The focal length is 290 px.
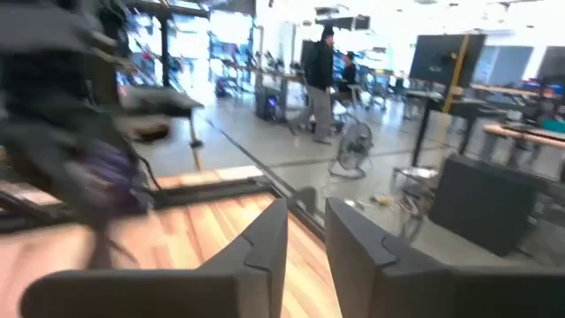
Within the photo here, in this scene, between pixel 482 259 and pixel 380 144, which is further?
pixel 380 144

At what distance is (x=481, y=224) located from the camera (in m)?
2.115

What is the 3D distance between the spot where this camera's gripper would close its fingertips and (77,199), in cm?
17.6

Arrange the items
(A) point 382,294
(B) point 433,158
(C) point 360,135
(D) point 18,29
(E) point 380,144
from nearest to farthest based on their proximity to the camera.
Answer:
(A) point 382,294 < (D) point 18,29 < (C) point 360,135 < (B) point 433,158 < (E) point 380,144

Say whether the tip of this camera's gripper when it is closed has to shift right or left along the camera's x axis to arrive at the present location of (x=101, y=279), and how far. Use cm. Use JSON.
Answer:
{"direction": "left", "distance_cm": 3.2}

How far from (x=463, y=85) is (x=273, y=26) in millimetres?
3826

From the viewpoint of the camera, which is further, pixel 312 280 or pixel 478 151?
pixel 478 151

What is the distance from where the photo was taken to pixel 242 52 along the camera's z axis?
17.270 ft

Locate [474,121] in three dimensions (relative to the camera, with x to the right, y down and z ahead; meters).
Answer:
(1.819, -0.367, 2.660)

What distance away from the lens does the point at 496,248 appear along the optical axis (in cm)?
206.1

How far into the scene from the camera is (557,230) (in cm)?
224.4

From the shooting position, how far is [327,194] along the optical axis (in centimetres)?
275.0

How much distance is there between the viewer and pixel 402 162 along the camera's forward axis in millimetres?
3845

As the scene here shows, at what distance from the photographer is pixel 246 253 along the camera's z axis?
0.064m

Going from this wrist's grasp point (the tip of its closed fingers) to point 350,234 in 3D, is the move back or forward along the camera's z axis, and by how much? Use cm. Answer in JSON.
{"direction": "back", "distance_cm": 3.2}

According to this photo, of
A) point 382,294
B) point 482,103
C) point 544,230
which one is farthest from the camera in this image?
point 482,103

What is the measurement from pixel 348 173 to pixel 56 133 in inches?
127.96

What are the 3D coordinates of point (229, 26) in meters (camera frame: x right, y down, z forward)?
(-0.905, -2.399, 5.121)

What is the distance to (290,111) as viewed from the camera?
5.361 metres

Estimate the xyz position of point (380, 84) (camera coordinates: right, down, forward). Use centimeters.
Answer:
(175.4, -134.2, 502.4)

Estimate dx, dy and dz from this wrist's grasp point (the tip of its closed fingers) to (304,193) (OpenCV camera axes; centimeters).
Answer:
(5.0, 6.7, 62.6)

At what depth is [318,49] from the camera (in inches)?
168.91

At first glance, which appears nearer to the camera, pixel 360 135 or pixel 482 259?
pixel 482 259

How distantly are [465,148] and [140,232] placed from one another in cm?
302.0

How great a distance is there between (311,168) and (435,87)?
151.3cm

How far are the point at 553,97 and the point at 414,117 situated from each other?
168.16 inches

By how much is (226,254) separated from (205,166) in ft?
10.434
